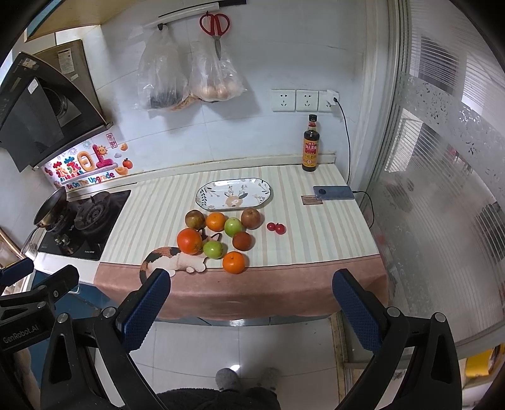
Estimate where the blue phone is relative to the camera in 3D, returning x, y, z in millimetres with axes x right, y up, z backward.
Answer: (316, 88, -700)
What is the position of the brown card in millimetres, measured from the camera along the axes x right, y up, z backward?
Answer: (204, 52, -689)
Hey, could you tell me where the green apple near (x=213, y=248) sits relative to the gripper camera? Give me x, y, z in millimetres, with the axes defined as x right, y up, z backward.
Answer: (-109, -96, -540)
